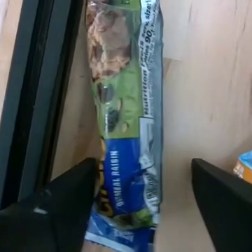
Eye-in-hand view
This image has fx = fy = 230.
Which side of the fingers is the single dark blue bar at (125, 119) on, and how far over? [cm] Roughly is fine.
left by 1
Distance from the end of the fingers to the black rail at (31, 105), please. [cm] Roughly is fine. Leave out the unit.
6
